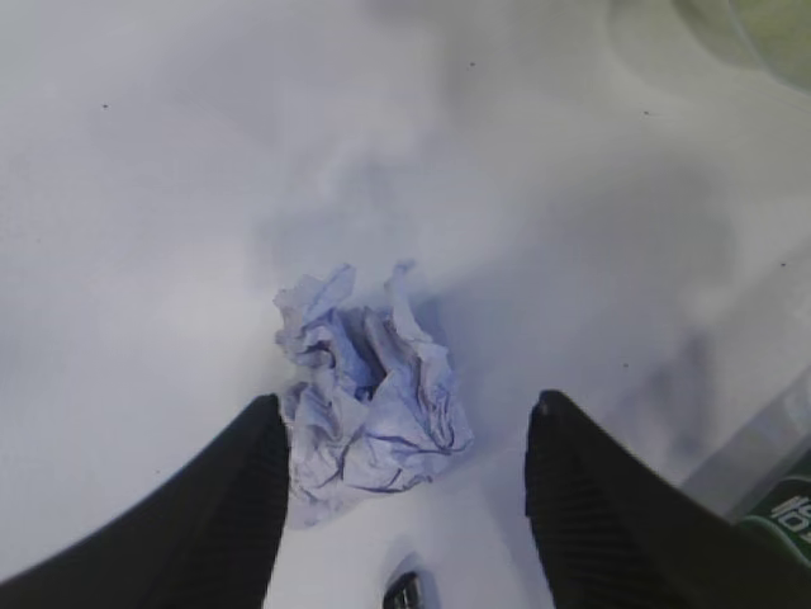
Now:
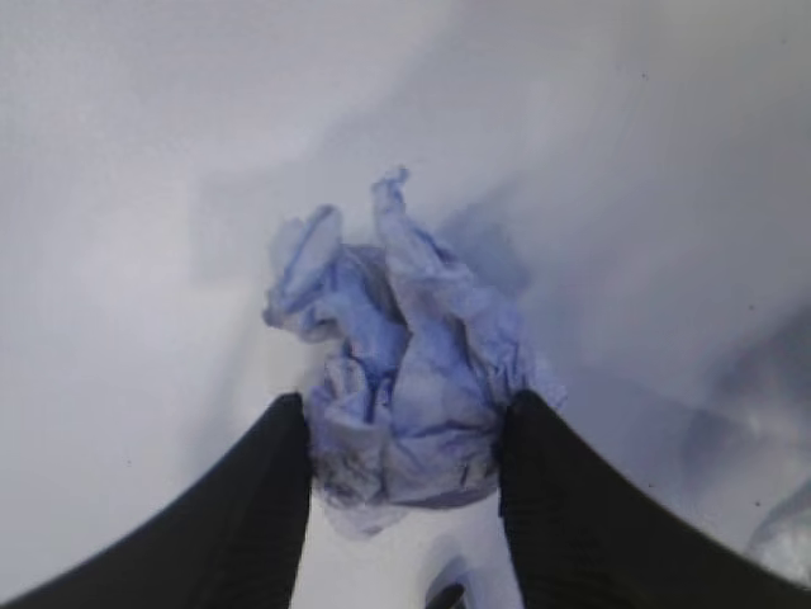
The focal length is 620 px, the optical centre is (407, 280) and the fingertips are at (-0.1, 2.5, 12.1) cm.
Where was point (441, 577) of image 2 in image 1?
[400, 568]
